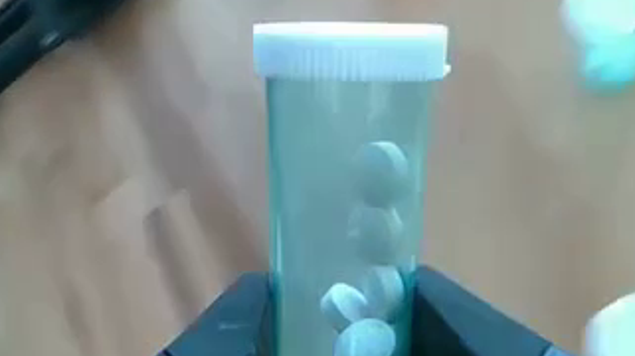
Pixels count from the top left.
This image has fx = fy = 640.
1. Which one's nearer, the green bottle at 351,232 or point 566,341?
Options: the green bottle at 351,232 | point 566,341
the green bottle at 351,232
2. What's the camera depth reading for point 386,89?
Options: 2.4 cm | 8.8 cm | 4.6 cm
8.8 cm
3. How far back from the lens is point 141,159?
Options: 54.8 cm | 34.7 cm
54.8 cm
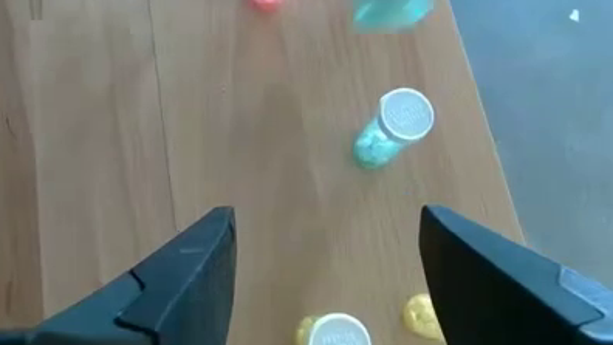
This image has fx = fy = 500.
4. Which one's nearer, the yellow bottle at 336,344 or point 96,283?
Options: the yellow bottle at 336,344 | point 96,283
the yellow bottle at 336,344
5. What's the camera depth reading for the green bottle at 386,127?
Options: 50.0 cm | 23.9 cm | 11.4 cm
23.9 cm
6. How far back from the lens is point 556,16?
Options: 157.2 cm | 75.2 cm
157.2 cm
